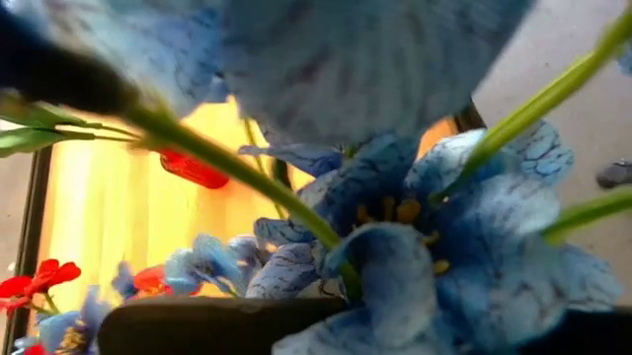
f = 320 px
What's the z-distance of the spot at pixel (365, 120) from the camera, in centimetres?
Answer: 7.0 centimetres
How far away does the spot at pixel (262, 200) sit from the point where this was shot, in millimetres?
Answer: 449 millimetres
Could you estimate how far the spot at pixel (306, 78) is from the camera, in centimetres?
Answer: 6.4 centimetres
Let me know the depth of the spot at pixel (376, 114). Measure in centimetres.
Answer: 6.9 centimetres
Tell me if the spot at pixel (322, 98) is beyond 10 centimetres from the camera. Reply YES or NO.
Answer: NO
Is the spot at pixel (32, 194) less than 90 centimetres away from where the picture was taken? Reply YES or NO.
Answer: YES
